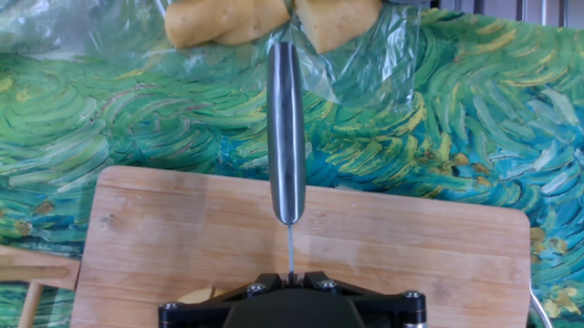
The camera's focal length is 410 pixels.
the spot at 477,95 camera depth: 36.1 cm
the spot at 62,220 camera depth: 32.4 cm
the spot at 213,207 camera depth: 31.6 cm
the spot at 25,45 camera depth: 33.0 cm
